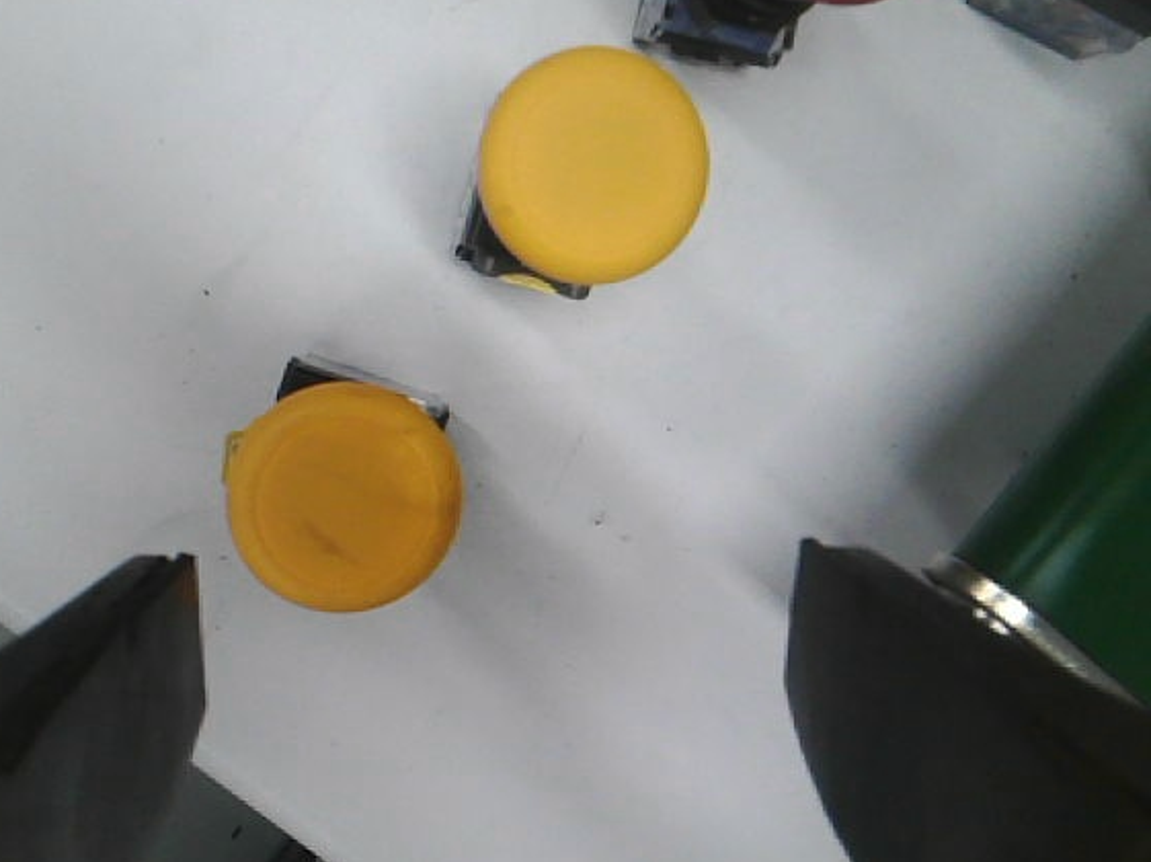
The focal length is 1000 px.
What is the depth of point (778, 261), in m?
0.245
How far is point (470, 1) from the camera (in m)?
0.230
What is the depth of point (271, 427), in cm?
16.2
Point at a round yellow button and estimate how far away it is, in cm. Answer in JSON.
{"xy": [345, 481], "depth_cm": 16.2}
